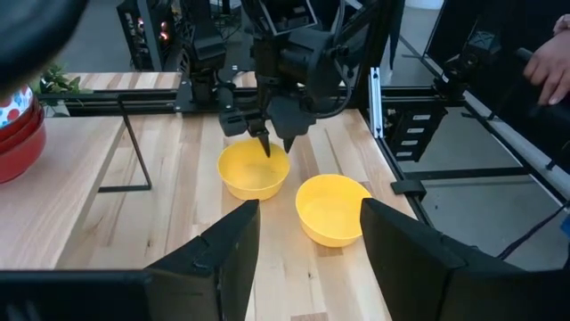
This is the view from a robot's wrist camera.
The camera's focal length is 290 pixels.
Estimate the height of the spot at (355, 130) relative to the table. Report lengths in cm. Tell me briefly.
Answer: Relative to the table, the height of the spot at (355, 130) is 0.0 centimetres.
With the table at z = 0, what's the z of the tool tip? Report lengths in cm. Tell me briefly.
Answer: The fingertips are 29.5 centimetres off the table.
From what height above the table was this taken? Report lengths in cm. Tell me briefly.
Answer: The camera is 38.4 centimetres above the table.
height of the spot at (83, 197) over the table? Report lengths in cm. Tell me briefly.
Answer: Measured up from the table, the spot at (83, 197) is at 14.6 centimetres.
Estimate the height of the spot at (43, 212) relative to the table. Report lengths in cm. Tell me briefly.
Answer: Measured up from the table, the spot at (43, 212) is at 14.7 centimetres.
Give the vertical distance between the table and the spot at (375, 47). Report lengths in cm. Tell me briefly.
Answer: Relative to the table, the height of the spot at (375, 47) is 15.0 centimetres.
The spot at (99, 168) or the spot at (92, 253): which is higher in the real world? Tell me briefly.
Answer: The one that's higher is the spot at (99, 168).
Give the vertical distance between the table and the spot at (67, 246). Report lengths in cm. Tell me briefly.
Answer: The spot at (67, 246) is 14.3 centimetres above the table.
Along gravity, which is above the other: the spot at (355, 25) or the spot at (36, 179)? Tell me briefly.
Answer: Of the spot at (355, 25) and the spot at (36, 179), the spot at (355, 25) is higher.
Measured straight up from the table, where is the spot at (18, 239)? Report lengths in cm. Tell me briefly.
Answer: The spot at (18, 239) is 14.8 centimetres above the table.
